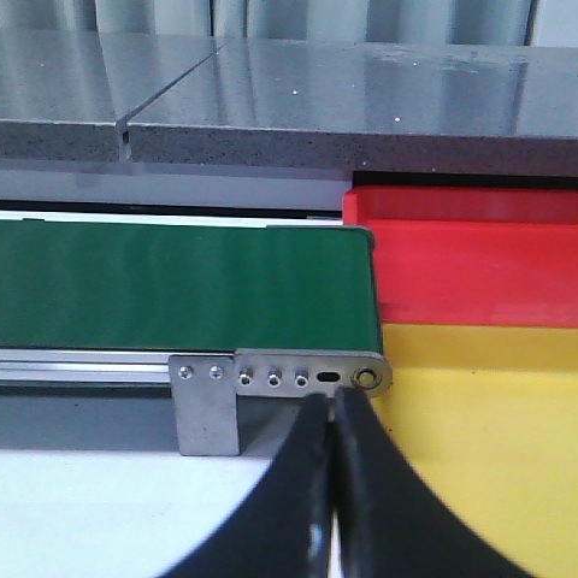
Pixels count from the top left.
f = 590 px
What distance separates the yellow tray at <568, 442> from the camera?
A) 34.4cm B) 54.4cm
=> A
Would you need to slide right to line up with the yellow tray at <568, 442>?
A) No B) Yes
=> B
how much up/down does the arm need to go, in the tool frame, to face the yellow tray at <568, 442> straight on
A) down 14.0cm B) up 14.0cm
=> A
